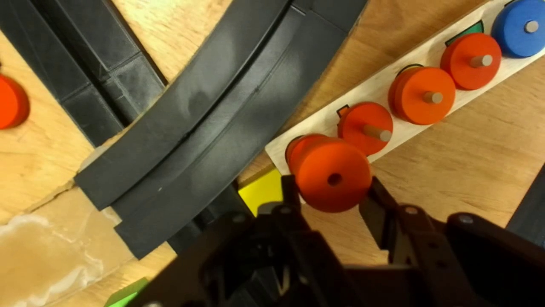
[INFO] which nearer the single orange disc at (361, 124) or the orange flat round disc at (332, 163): The orange flat round disc
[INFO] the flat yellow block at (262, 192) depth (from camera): 22.4 centimetres
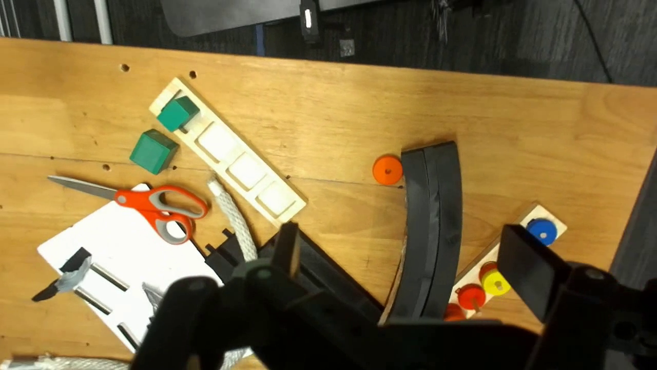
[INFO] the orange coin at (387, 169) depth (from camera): 47.2 centimetres
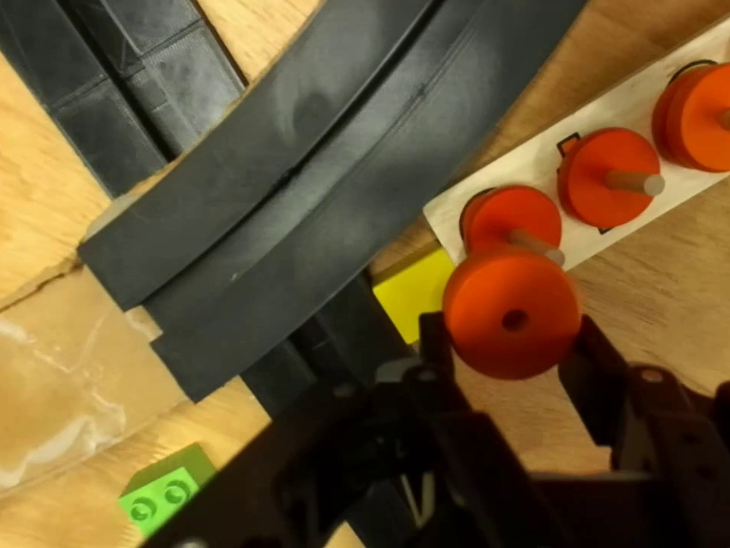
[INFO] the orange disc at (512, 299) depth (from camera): 15.2 centimetres
